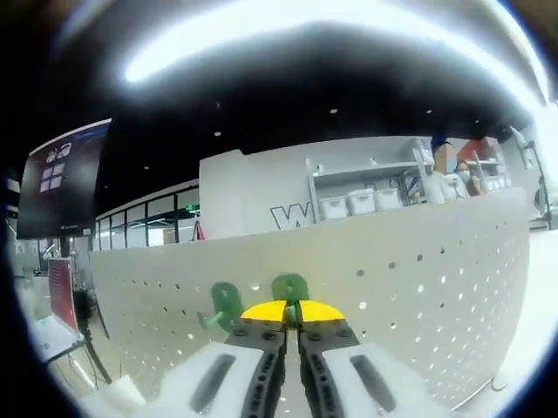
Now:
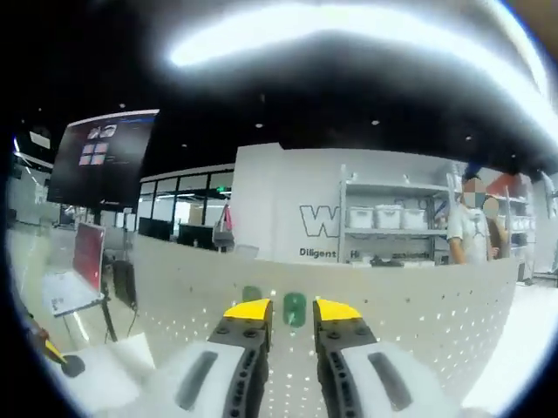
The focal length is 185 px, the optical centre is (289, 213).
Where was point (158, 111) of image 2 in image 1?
[110, 120]
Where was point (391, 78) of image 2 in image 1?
[344, 65]
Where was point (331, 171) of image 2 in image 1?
[296, 168]
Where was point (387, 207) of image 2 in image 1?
[359, 192]
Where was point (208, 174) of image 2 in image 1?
[174, 194]
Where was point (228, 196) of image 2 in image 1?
[198, 213]
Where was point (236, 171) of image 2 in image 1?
[201, 185]
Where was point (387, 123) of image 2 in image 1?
[347, 109]
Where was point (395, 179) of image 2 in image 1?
[362, 164]
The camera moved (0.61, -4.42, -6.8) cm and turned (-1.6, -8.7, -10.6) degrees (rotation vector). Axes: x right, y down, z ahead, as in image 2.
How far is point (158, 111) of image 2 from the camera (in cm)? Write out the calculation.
In image 1: (110, 120)
Lens distortion: too large to triangulate
Estimated depth: about 42.6 cm
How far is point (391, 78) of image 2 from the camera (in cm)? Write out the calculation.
In image 1: (344, 65)
Lens distortion: too large to triangulate
Estimated depth: about 133.6 cm
